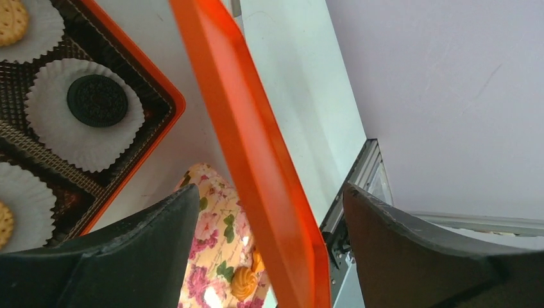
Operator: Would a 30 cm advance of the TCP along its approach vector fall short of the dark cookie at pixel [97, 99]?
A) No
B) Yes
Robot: A
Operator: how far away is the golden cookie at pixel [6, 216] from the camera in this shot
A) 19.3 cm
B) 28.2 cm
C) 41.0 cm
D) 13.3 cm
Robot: A
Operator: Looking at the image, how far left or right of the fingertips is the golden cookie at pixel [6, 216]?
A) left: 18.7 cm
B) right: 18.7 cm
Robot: A
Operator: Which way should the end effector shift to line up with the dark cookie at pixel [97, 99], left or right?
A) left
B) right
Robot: A
